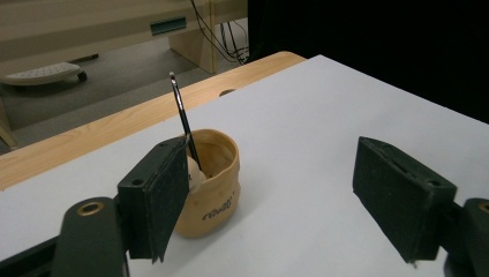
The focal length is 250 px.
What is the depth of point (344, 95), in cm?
45.9
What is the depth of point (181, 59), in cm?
194.0
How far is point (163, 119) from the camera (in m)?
0.42
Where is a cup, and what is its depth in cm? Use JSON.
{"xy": [211, 202], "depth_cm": 22.1}
